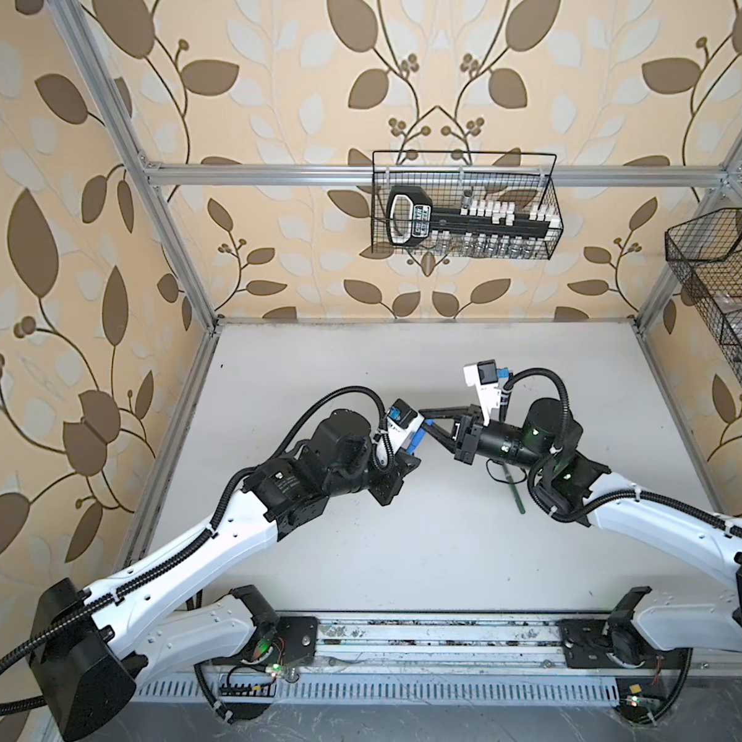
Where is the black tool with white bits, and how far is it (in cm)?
(494, 214), 83.2 cm
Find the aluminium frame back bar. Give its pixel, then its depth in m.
(515, 174), 0.915 m
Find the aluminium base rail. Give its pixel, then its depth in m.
(352, 661), 0.737 m
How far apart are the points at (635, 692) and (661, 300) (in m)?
0.88
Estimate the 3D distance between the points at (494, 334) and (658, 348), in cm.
44.3
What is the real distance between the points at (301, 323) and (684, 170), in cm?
94.2
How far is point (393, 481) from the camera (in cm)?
63.8
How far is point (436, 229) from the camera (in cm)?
86.6
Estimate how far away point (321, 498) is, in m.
0.55
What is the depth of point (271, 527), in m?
0.50
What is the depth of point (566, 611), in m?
0.79
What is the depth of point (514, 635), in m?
0.76
